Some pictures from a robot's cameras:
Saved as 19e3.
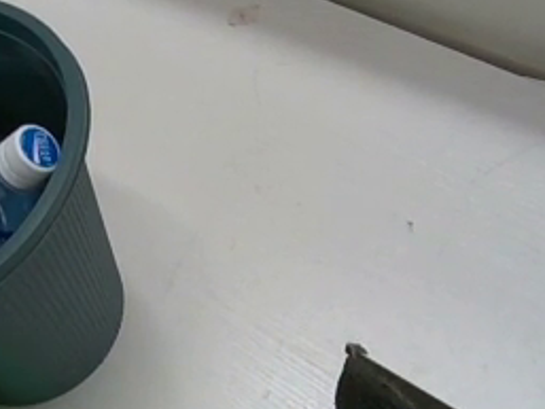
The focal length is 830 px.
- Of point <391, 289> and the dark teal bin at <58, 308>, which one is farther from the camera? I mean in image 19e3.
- point <391, 289>
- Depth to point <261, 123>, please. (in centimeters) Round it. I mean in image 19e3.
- 74 cm
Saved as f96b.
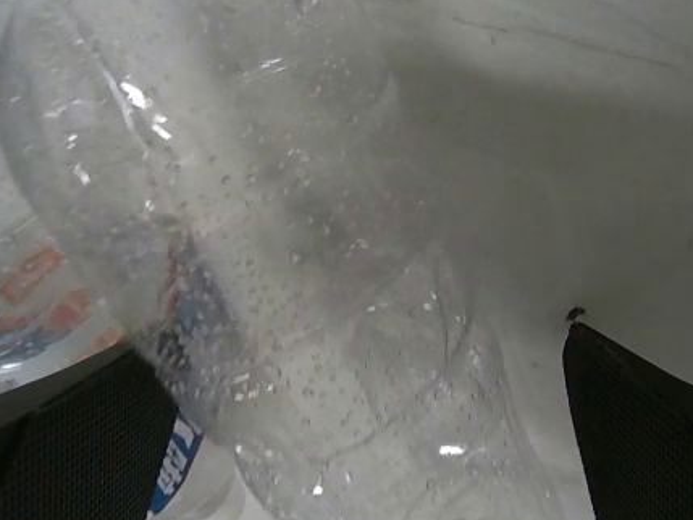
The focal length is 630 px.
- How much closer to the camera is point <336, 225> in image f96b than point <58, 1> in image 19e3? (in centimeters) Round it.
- 71 cm
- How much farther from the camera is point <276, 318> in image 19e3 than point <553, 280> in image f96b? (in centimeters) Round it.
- 51 cm
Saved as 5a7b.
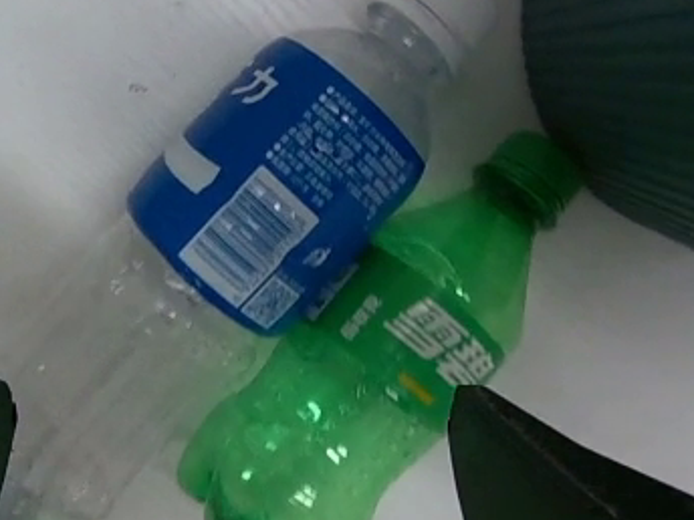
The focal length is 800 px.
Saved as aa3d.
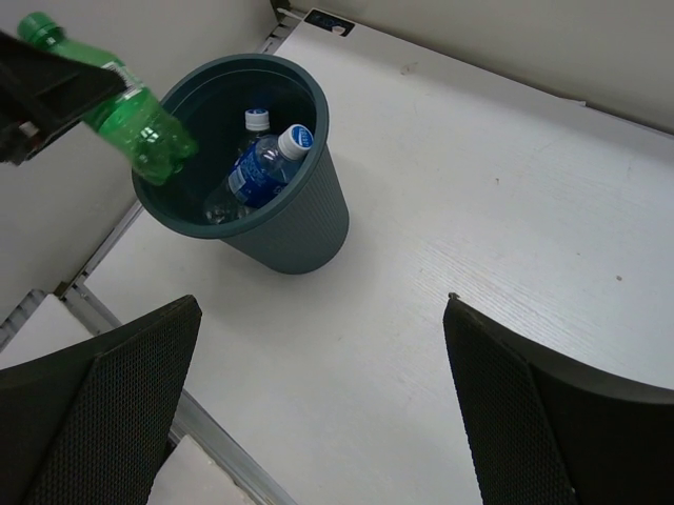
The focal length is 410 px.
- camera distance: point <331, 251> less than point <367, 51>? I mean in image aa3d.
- yes
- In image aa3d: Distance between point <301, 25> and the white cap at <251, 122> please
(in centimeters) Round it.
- 42 cm
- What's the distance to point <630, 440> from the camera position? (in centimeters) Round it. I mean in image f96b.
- 10 cm
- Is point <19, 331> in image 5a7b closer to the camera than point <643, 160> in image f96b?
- no
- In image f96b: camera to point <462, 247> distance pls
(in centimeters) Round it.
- 14 cm
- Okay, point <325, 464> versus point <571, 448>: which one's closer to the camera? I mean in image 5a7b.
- point <571, 448>
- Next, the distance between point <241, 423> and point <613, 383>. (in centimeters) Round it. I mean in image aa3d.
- 58 cm
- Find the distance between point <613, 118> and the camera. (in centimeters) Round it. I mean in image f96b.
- 11 cm
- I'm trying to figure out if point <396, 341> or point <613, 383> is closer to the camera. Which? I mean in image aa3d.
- point <613, 383>
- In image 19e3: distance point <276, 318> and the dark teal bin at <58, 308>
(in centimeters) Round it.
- 19 cm
